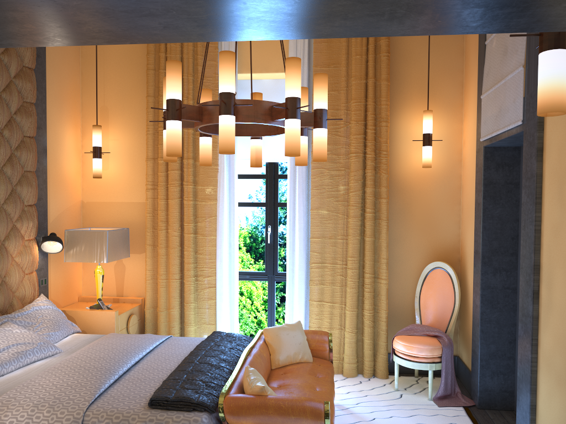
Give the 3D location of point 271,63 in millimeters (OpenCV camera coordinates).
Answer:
(-120, -1598, 4934)

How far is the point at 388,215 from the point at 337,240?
577 millimetres

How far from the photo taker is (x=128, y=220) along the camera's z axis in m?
5.16

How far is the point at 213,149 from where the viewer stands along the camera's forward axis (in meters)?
4.88

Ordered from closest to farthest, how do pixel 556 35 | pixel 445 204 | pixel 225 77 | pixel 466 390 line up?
pixel 556 35 < pixel 225 77 < pixel 466 390 < pixel 445 204

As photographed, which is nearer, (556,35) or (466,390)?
(556,35)

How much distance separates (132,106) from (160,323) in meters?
2.25

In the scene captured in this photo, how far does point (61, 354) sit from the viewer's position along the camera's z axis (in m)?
3.70

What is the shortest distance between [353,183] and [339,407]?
79.2 inches

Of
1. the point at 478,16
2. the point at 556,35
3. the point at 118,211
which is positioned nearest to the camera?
the point at 478,16

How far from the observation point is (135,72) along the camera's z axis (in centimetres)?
509

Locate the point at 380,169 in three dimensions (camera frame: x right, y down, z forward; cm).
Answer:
(93, -50, 468)

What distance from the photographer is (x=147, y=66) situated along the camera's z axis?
4881 millimetres

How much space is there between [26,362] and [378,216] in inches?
125

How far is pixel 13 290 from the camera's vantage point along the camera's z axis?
401cm

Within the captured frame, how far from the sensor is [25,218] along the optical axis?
4120mm

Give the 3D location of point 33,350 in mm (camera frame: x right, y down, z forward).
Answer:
(-1755, 905, 3445)

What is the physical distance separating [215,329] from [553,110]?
401 cm

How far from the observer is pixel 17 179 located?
4026 mm

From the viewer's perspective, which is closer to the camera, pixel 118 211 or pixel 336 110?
pixel 336 110

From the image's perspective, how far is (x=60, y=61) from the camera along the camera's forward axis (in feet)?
15.7

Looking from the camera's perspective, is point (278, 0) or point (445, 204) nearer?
point (278, 0)

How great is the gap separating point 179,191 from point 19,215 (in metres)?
1.44
